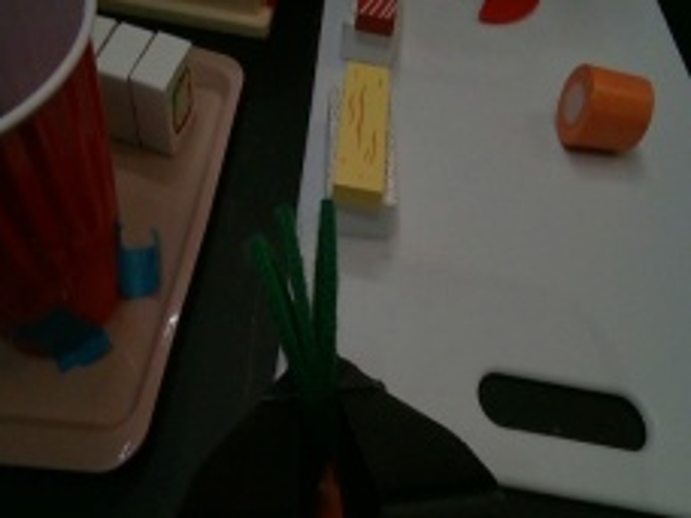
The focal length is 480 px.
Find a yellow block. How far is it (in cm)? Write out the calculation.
Pixel: (362, 159)
Endpoints: (359, 204), (365, 65)
Apparent size = sqrt((365 - 359)^2 + (204 - 65)^2) = 139 px
Physical size ≈ 7.1 cm
Depth = focal length * physical size / apparent size = 480 * 7.1 / 139 = 24.5 cm
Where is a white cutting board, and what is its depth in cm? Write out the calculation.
Pixel: (516, 252)
Endpoints: (515, 25), (515, 486)
Apparent size = 486 - 25 = 461 px
Physical size ≈ 25.9 cm
Depth = focal length * physical size / apparent size = 480 * 25.9 / 461 = 27.0 cm
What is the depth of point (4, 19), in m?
0.18
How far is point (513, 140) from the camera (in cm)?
29.3
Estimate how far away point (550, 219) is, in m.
0.27
